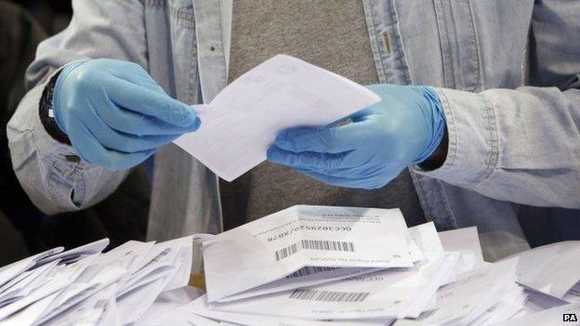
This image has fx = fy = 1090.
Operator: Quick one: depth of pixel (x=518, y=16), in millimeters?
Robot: I'd estimate 1142 mm.
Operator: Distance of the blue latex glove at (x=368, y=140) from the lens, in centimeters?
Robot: Maybe 99.9 cm.
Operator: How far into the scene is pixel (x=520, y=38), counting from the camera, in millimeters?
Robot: About 1150 mm from the camera.
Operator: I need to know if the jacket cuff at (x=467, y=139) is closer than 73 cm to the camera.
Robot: no
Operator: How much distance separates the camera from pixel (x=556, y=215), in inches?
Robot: I'd say 49.2 in.
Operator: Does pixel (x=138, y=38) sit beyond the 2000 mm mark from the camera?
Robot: no
